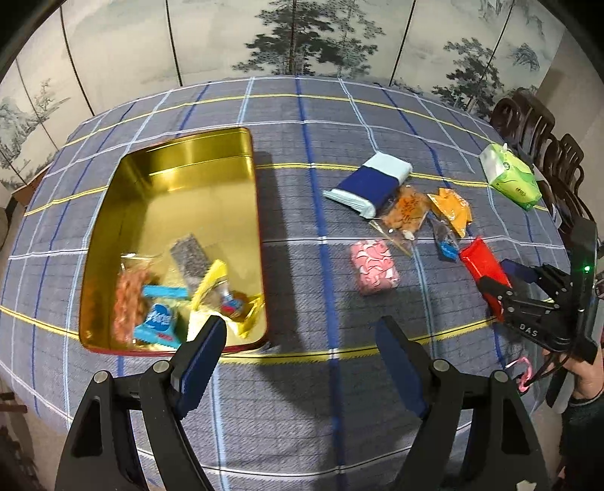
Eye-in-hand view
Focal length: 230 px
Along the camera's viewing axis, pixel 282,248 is 22.4 centimetres out.
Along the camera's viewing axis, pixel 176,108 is 34.6 centimetres out.
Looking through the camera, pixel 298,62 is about 70.0 centimetres away.
